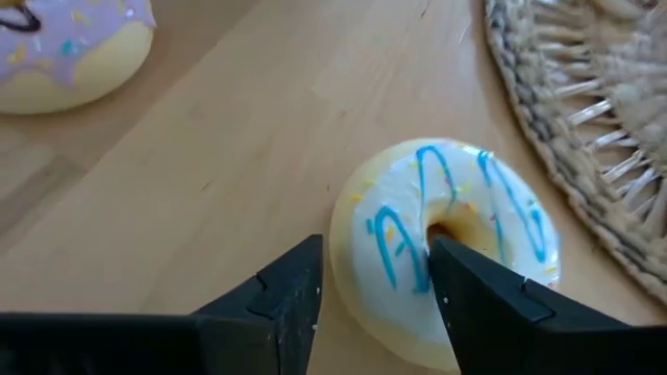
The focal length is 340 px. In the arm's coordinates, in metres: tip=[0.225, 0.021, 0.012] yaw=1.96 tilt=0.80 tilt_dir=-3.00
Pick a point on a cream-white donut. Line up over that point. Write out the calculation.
Cream-white donut: pixel (406, 198)
Spot straight below the gripper: (367, 249)
Error right in the image ≈ 0.012 m
Error up in the image ≈ 0.017 m
Image right, in the arm's axes = (cos(yaw), sin(yaw)) = (cos(1.96), sin(1.96)) = (-0.379, 0.925)
Image up, in the arm's axes = (-sin(yaw), cos(yaw)) = (-0.925, -0.379)
Move = error right × image right + error up × image up = 0.012 × (-0.379, 0.925) + 0.017 × (-0.925, -0.379) = (-0.020, 0.005) m
Goal = tip + move = (0.225, 0.021) + (-0.020, 0.005) = (0.205, 0.026) m
Length of the move = √((-0.020)² + 0.005²) = 0.021 m
Lined up before the move (within 0.02 m)? 0.021 ≥ 0.02, so no
